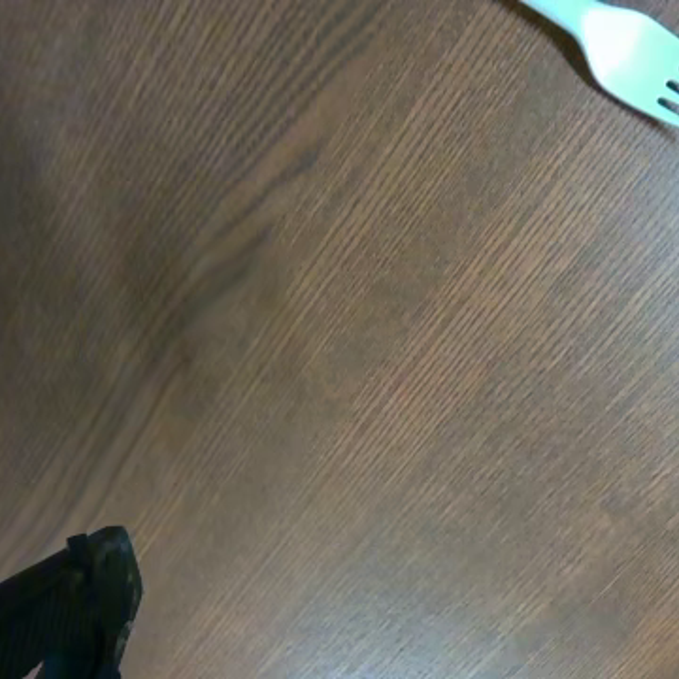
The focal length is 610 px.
How far forward is the white plastic fork, measured from the fingertips along where the gripper points? 0.152 meters.
camera view, up or down, to get the fingers pointed at the white plastic fork Up.
Is the white plastic fork further left than the gripper is? Nope.
